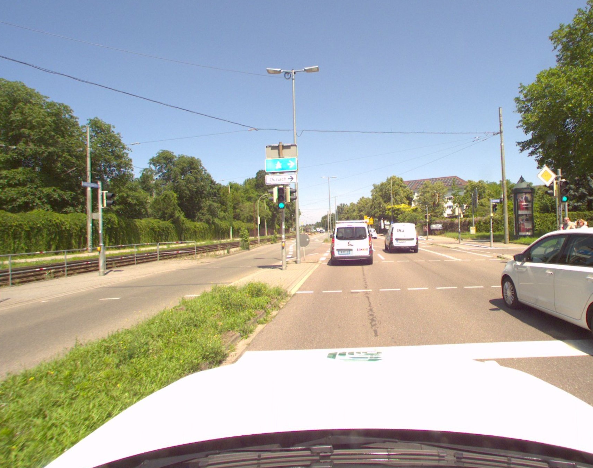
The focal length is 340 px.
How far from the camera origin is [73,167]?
112 ft

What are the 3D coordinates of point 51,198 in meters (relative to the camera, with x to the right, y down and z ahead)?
(-19.87, -3.00, 31.76)

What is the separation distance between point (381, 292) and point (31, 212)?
107 feet

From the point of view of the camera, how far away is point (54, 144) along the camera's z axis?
3155 cm

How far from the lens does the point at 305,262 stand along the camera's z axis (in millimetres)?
15294

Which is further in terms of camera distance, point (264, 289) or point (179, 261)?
point (179, 261)

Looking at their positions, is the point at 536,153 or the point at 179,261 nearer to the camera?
the point at 179,261

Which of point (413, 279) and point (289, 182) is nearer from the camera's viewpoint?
point (413, 279)

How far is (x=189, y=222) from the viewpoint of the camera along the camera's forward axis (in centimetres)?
5143

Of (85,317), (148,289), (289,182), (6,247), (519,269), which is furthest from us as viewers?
(6,247)

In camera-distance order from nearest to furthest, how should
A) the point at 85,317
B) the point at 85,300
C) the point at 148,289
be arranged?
the point at 85,317 → the point at 85,300 → the point at 148,289

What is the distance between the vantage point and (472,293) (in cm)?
698

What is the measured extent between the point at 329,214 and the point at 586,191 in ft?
106

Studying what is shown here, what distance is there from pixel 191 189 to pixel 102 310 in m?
48.6

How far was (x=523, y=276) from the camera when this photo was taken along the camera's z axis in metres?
5.12

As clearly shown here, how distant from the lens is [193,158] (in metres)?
56.7

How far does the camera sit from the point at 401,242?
18.4 m

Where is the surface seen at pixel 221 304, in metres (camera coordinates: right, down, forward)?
(-1.22, 1.20, 6.15)

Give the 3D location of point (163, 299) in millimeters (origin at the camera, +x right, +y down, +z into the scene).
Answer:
(-2978, 1507, 8541)

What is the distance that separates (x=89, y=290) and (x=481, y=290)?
10.7 m

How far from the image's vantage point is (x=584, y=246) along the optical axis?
3940 mm

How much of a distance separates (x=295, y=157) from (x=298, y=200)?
2.74m

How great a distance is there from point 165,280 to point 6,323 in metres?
5.11
